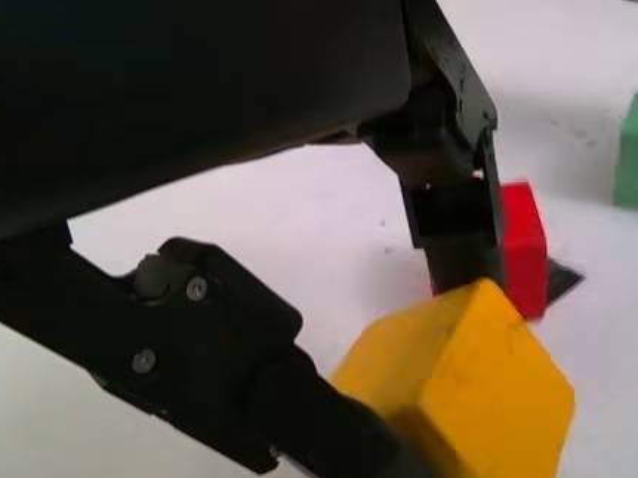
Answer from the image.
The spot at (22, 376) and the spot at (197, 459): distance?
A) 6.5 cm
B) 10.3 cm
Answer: B
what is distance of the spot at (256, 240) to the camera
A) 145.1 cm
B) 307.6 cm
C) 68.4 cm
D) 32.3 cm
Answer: D
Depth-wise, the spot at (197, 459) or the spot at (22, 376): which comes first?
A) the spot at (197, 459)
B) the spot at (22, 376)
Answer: A
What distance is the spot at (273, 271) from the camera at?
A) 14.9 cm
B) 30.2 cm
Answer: B
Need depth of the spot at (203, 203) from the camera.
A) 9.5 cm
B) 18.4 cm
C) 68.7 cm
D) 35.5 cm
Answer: D
